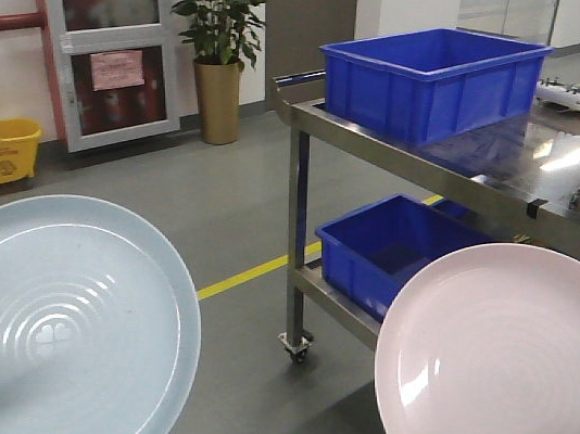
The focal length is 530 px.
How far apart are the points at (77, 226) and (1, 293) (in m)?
0.063
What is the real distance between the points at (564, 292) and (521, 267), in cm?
3.2
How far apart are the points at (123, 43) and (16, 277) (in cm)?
294.6
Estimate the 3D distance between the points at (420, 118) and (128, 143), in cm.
245.7
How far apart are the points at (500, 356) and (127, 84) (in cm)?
300.6
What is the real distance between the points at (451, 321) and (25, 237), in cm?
30.2
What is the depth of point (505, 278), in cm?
38.9
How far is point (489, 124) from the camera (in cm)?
130.4
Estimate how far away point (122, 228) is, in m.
0.367
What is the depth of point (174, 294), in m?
0.359
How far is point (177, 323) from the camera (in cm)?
35.4
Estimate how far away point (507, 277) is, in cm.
38.9
